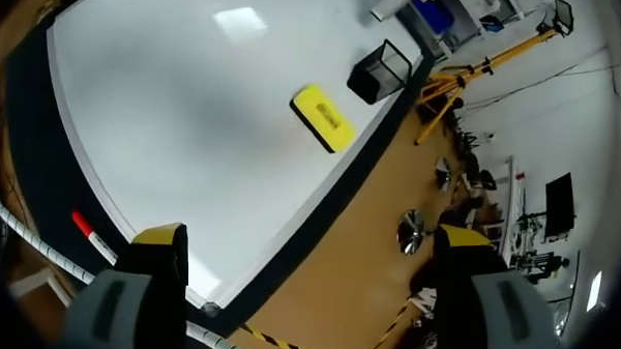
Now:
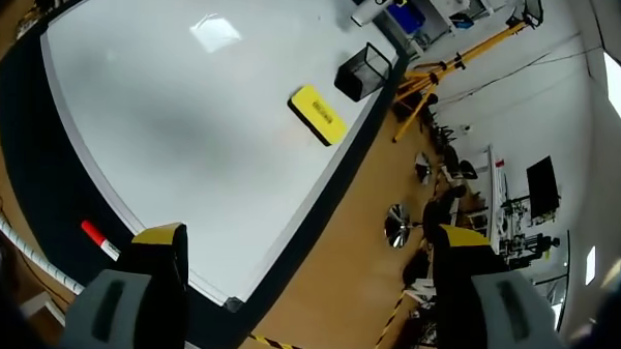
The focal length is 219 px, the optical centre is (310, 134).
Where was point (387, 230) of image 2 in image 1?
[400, 235]
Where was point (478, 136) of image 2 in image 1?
[501, 145]
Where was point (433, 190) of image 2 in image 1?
[450, 197]
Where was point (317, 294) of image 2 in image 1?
[319, 294]
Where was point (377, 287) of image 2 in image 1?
[382, 292]
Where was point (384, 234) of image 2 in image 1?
[396, 239]
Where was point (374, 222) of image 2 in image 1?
[386, 226]
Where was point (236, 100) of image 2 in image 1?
[234, 98]
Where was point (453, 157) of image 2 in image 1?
[474, 166]
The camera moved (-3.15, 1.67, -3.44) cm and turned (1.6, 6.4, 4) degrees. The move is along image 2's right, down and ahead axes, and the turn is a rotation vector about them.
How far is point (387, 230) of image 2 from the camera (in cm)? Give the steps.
Match in image 1: (400, 235)
Lens distortion: too large to triangulate
Estimated depth ≈ 149.2 cm
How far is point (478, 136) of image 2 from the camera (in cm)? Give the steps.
Match in image 1: (501, 145)
Lens distortion: too large to triangulate
Estimated depth ≈ 236.6 cm
